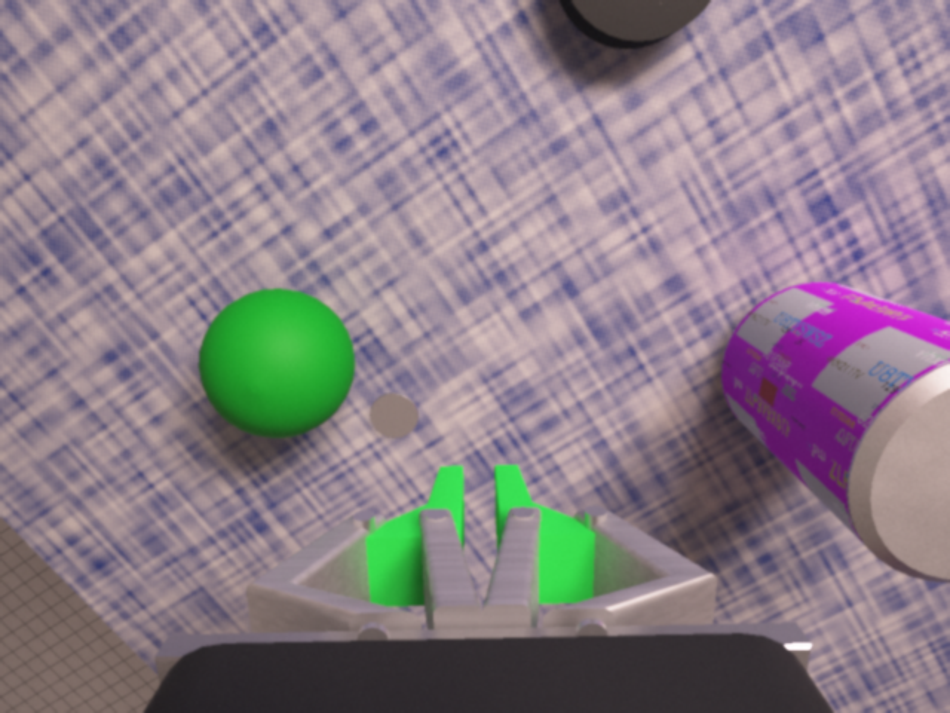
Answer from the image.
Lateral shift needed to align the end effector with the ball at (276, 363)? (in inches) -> 2.8in left
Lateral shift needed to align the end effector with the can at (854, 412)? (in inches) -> 4.4in right
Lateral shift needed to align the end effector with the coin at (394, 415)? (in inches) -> 1.5in left
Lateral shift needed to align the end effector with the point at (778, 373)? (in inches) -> 4.3in right
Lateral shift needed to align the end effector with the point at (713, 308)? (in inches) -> 4.1in right
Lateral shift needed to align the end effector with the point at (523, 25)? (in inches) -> 0.7in right
